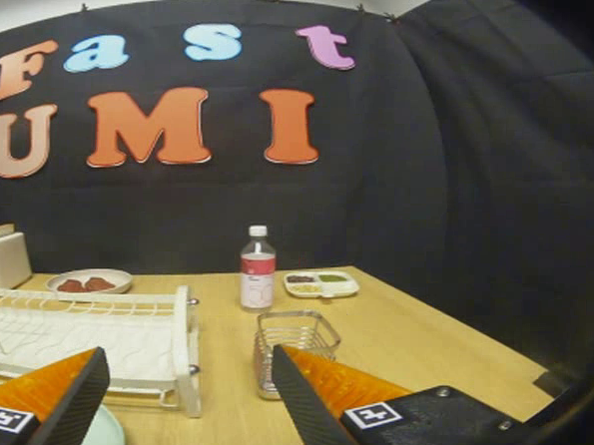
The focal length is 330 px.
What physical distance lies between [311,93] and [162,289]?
0.733 metres

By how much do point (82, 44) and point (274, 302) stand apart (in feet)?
3.314

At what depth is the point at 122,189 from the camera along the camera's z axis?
0.769 meters

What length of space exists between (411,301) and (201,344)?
408 mm

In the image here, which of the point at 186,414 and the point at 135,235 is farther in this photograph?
the point at 135,235

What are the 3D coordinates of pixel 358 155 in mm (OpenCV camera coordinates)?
(189, -218, 924)

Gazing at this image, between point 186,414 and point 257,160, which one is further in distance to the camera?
point 257,160

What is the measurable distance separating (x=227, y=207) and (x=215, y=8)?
0.733 metres

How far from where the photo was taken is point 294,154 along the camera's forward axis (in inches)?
34.55

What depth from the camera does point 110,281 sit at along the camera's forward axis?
67.4cm

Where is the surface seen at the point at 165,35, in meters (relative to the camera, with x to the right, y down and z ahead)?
(-0.326, -0.655, 0.773)

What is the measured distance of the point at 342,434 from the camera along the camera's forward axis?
0.238ft

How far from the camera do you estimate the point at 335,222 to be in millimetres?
917

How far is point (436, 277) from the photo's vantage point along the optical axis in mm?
1008

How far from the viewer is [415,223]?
97.6 cm

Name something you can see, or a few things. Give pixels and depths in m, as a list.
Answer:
- bottle (258,268): 0.545 m

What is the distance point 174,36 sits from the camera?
78.0 cm

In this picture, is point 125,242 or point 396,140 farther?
point 396,140
